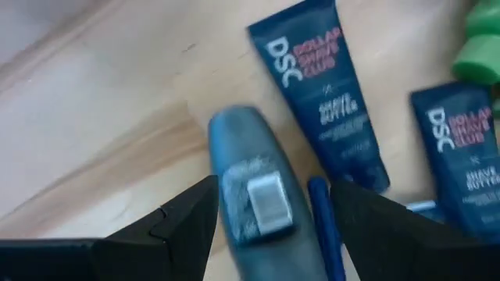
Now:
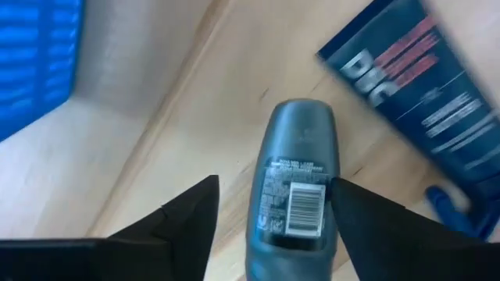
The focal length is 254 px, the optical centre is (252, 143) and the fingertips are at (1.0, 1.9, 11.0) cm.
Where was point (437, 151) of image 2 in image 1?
[322, 138]
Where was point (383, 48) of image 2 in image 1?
[299, 41]
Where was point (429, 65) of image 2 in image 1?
[330, 65]
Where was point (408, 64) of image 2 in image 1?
[316, 59]
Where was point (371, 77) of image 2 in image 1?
[286, 61]
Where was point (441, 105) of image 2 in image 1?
[331, 98]
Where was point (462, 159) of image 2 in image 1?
[339, 148]
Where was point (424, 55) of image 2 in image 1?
[329, 57]
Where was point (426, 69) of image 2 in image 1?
[328, 68]
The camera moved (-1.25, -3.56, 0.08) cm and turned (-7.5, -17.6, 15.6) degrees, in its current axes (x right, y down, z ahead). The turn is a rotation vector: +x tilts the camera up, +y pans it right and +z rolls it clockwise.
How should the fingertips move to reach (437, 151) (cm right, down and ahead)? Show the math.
In image 1: (322, 138)
Lens distortion: small
With the camera's turn undone = (322, 138) rotated by (7.5, 17.6, -15.6) degrees = (408, 68)
Shift in y = 68 − 151 = -83 px
Pixels from centre = 68 − 143 = -75 px
Depth = (focal length × move down − pixels from centre × move ahead) / shift = (254 × (-3.56) − (-75) × 0.08) / (-83) = (-904.24 − (-6)) / (-83) = -898.24 / (-83) = 10.8 cm
Right of the camera = (x − centre x) × depth / focal length = (437 − 252) × 10.8 / 254 = 7.9 cm
Down from the camera = (y − centre y) × depth / focal length = (151 − 143) × 10.8 / 254 = 0.3 cm
Offset = (right, down, depth) − fingertips = (7.9, 0.3, 10.8) − (1.0, 1.9, 11.0) = (6.9, -1.6, -0.2) cm
If I closed now, would that point be between the fingertips? no
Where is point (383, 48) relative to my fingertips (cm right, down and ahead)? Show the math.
In image 1: (299, 41)
Lens distortion: small
With the camera's turn undone = (299, 41) rotated by (7.5, 17.6, -15.6) degrees = (352, -35)
Shift in y = -35 − 48 = -83 px
Pixels from centre = -35 − 143 = -178 px
Depth = (focal length × move down − pixels from centre × move ahead) / shift = (254 × (-3.56) − (-178) × 0.08) / (-83) = (-904.24 − (-14.24)) / (-83) = -890 / (-83) = 10.7 cm
Right of the camera = (x − centre x) × depth / focal length = (383 − 252) × 10.7 / 254 = 5.5 cm
Down from the camera = (y − centre y) × depth / focal length = (48 − 143) × 10.7 / 254 = -4.0 cm
Offset = (right, down, depth) − fingertips = (5.5, -4.0, 10.7) − (1.0, 1.9, 11.0) = (4.5, -5.9, -0.3) cm
If I closed now, would that point be between the fingertips? no
